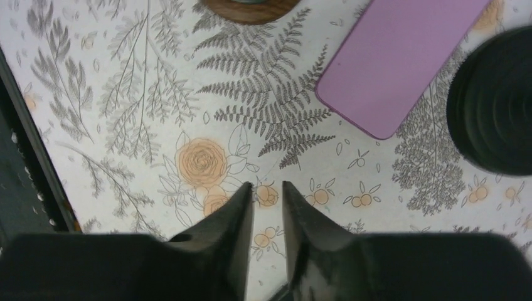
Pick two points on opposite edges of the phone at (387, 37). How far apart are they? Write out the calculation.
Actual size ≈ 7.2 cm
Opposite edges: (360, 18), (436, 73)
Size in the image = sqrt((436 - 360)^2 + (73 - 18)^2) = 94 px
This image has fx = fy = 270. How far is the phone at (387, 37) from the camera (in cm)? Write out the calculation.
Distance from the camera = focal length * actual size / size in the image = 270 * 7.2 / 94 = 20.7 cm
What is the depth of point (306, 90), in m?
0.206
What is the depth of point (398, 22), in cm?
19.8
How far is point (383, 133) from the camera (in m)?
0.212
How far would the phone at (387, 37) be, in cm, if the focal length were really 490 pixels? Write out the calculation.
Distance from the camera = focal length * actual size / size in the image = 490 * 7.2 / 94 = 37.5 cm
